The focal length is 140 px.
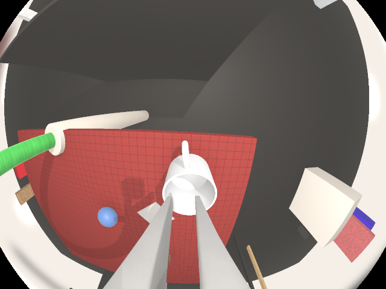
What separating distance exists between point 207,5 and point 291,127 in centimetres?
143.8

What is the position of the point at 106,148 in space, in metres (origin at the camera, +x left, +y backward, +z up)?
(0.188, -0.257, -0.009)

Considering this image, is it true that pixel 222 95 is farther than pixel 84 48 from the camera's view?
Yes

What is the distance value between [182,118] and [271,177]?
1.150 meters

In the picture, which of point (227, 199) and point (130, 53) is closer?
point (227, 199)

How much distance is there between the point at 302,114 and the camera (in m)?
1.146

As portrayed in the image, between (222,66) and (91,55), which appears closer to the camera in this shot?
(91,55)

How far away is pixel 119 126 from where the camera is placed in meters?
0.591

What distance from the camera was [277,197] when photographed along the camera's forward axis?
55.59 inches

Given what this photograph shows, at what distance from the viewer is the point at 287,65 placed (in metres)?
1.000

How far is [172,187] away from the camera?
0.855 feet

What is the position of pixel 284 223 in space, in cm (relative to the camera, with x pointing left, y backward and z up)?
(-150.0, -159.6, -128.4)

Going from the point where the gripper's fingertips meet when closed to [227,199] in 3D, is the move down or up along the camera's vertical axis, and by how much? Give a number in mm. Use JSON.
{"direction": "down", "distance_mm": 77}

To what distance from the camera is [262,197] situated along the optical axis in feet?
4.560

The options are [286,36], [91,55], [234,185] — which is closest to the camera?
[234,185]

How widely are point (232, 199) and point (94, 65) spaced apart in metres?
0.881

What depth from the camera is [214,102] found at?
1092mm

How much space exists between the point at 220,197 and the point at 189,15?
0.457 meters

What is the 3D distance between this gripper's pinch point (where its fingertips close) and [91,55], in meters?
0.676

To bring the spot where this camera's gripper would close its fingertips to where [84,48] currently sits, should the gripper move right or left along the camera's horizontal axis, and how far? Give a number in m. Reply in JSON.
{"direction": "left", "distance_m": 0.402}

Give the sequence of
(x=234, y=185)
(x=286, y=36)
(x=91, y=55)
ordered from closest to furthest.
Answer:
(x=234, y=185) < (x=91, y=55) < (x=286, y=36)

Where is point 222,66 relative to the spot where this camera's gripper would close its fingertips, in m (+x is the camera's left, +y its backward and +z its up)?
(-0.264, -0.883, 0.724)

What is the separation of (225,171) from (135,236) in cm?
34.6

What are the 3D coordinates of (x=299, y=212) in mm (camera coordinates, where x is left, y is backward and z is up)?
(-1426, -1273, -922)

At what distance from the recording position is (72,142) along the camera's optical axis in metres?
0.248

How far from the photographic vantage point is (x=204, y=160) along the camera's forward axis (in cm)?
27.1

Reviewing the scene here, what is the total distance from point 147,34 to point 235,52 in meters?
0.964
